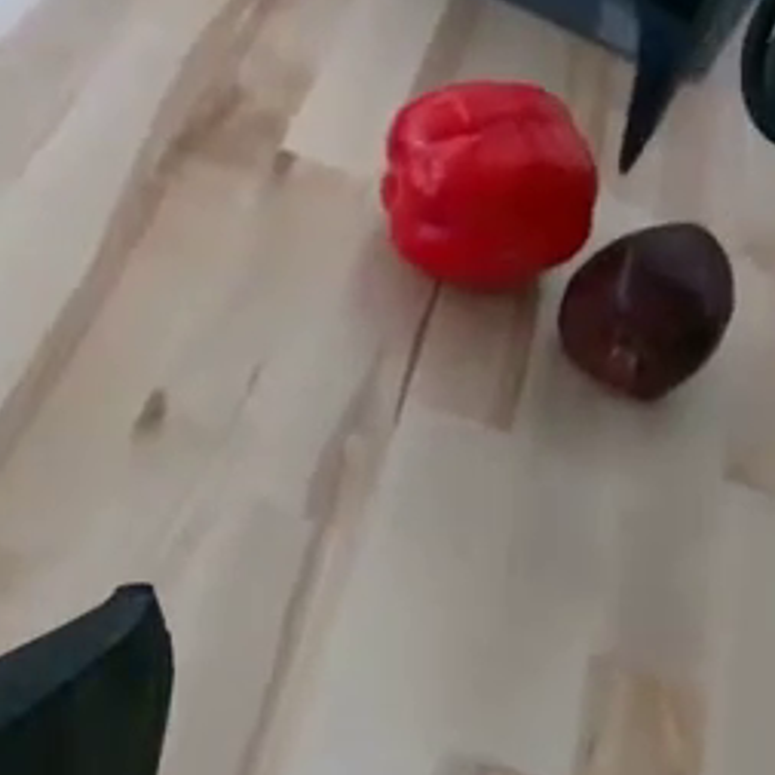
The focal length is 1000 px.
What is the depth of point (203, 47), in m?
0.471
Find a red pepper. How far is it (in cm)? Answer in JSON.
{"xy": [488, 185], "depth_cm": 37.6}
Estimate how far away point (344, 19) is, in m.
0.509
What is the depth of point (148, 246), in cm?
39.8
